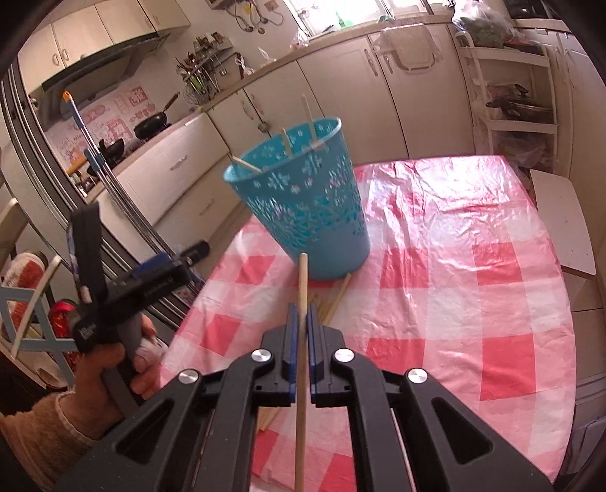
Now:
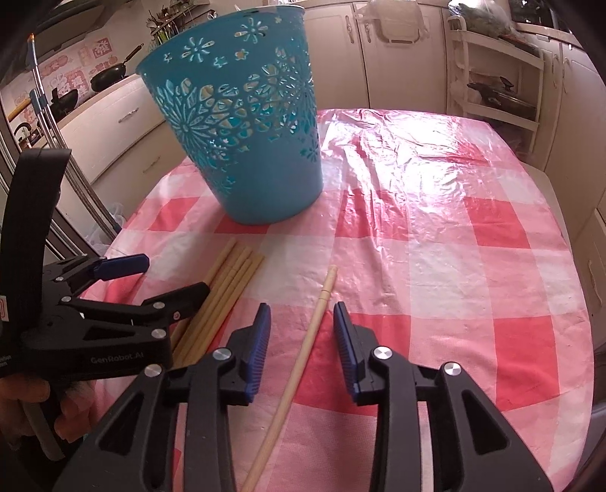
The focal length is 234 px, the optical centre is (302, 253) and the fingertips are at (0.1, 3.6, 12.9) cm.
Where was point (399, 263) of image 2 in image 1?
[420, 305]
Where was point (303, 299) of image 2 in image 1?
[360, 331]
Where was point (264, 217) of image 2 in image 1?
[330, 275]
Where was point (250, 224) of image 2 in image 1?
[321, 280]
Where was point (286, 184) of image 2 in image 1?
[344, 255]
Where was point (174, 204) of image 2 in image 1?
[254, 261]
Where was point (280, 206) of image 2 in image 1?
[341, 268]
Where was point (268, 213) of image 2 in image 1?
[333, 272]
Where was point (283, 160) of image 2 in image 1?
[342, 241]
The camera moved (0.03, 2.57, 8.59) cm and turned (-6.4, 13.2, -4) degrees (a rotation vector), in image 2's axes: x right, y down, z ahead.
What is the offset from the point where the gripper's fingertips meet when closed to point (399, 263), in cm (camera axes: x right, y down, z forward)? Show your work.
Match in image 1: (420, 305)
Lens distortion: too large to triangulate
Depth by eye ≈ 14.0 cm
Right of the camera ≈ 6.1 cm
Down from the camera ≈ 0.6 cm
Offset = (right, down, depth) - fingertips = (6.1, 0.6, 14.0) - (0.1, 3.6, 12.9) = (6.0, -3.0, 1.1) cm
Between the fingers? no
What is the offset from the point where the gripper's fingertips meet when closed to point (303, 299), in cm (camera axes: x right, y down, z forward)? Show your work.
Match in image 1: (360, 331)
Lens distortion: small
Without the rotation = (360, 331) rotated by (6.4, -13.2, 4) degrees = (300, 303)
Parallax in y = 303 - 299 = 4 px, too small to triangulate
Depth by eye ≈ 14.0 cm
Right of the camera = (x - centre x) · depth / focal length = (303 - 302) · 14.0 / 234 = 0.1 cm
Down from the camera = (y - centre y) · depth / focal length = (299 - 253) · 14.0 / 234 = 2.8 cm
Offset = (right, down, depth) - fingertips = (0.1, 2.8, 14.0) - (0.1, 3.6, 12.9) = (0.0, -0.8, 1.1) cm
Between the fingers? maybe
